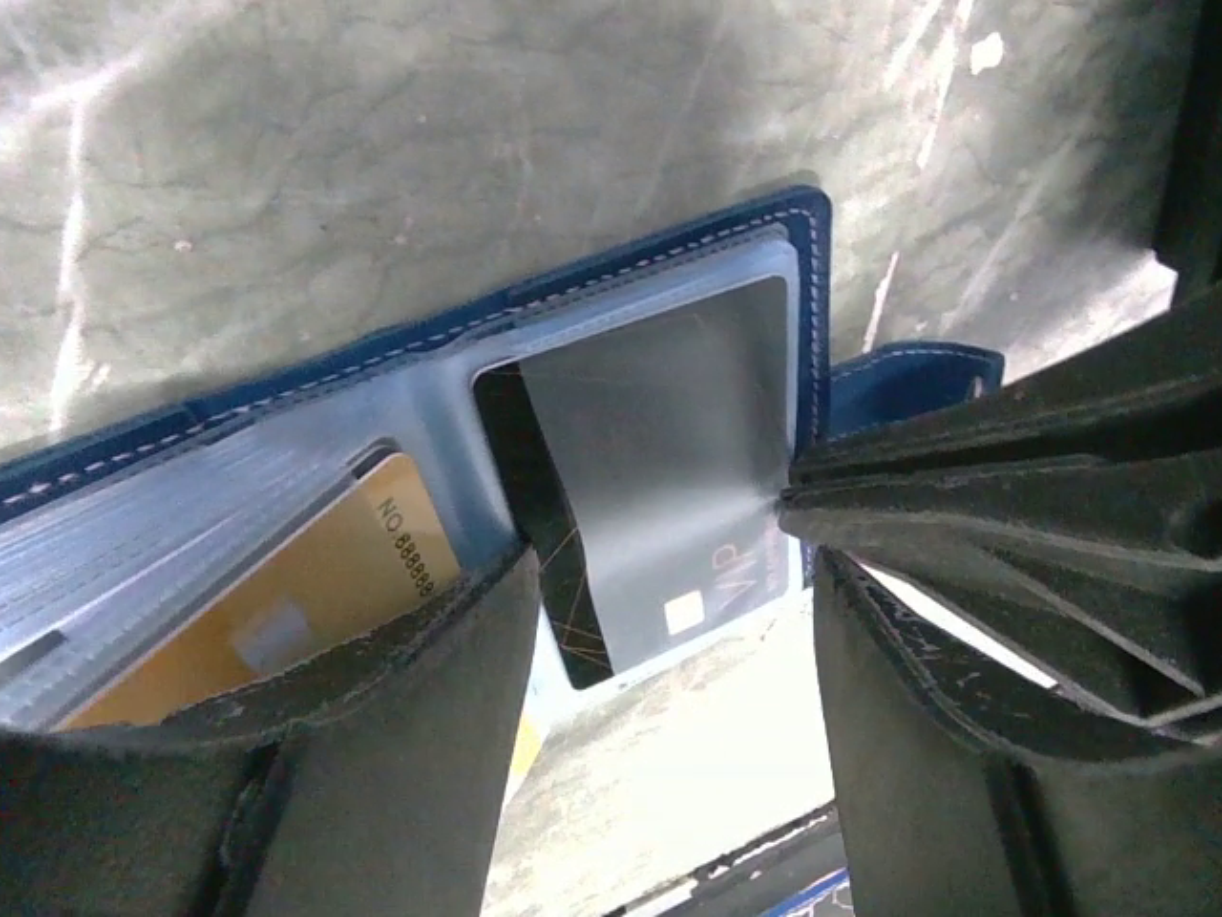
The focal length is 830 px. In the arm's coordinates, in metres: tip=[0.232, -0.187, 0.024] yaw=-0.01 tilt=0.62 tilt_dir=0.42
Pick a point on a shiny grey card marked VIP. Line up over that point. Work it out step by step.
Shiny grey card marked VIP: at (665, 451)
Going straight down, the gripper lands at: (640, 522)
Error right in the picture ≈ 0.006 m
Error up in the picture ≈ 0.015 m
Picture right, in the arm's axes = (cos(yaw), sin(yaw)) = (cos(-0.01), sin(-0.01)) = (1.000, -0.010)
Picture up, in the arm's axes = (-sin(yaw), cos(yaw)) = (0.010, 1.000)
Move = error right × picture right + error up × picture up = 0.006 × (1.000, -0.010) + 0.015 × (0.010, 1.000) = (0.006, 0.015) m
Target = tip + move = (0.232, -0.187) + (0.006, 0.015) = (0.238, -0.172) m
Length of the move = √(0.006² + 0.015²) = 0.016 m
Lined up to begin with (within 0.02 m)? 0.016 < 0.02, so yes
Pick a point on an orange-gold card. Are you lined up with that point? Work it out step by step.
Orange-gold card: at (310, 595)
Going straight down, the gripper lands at: (640, 522)
Error right in the picture ≈ -0.056 m
Error up in the picture ≈ 0.023 m, ignoring height (the point only appears below the landing spot because of the viewpoint)
Picture right, in the arm's axes = (cos(yaw), sin(yaw)) = (cos(-0.01), sin(-0.01)) = (1.000, -0.010)
Picture up, in the arm's axes = (-sin(yaw), cos(yaw)) = (0.010, 1.000)
Move = error right × picture right + error up × picture up = -0.056 × (1.000, -0.010) + 0.023 × (0.010, 1.000) = (-0.056, 0.024) m
Target = tip + move = (0.232, -0.187) + (-0.056, 0.024) = (0.176, -0.163) m
Length of the move = √((-0.056)² + 0.024²) = 0.061 m
Lined up (within 0.02 m)? 0.061 ≥ 0.02, so no
